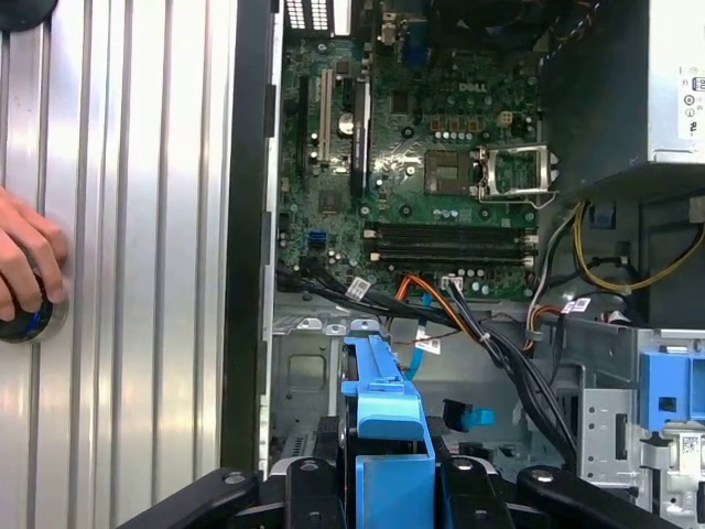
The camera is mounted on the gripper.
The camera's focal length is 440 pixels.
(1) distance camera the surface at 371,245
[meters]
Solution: 0.400
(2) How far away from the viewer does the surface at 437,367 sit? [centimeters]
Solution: 42.4
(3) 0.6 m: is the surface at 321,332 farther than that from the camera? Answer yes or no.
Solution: no
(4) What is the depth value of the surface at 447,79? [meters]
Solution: 0.414
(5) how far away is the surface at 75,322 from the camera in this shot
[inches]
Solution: 16.6
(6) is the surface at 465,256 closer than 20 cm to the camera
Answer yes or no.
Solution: no
